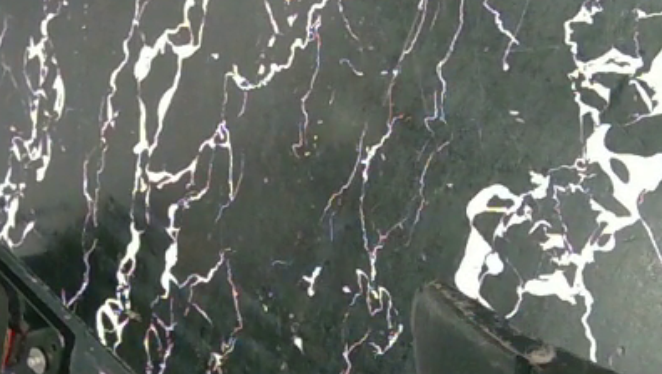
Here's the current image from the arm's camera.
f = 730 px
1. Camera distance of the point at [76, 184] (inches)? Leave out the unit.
18
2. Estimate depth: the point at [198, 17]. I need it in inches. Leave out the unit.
15
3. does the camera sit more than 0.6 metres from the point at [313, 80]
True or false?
False
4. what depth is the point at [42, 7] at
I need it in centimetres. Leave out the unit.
46
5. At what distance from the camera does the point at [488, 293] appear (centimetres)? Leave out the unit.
30
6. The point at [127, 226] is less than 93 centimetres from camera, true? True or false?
True
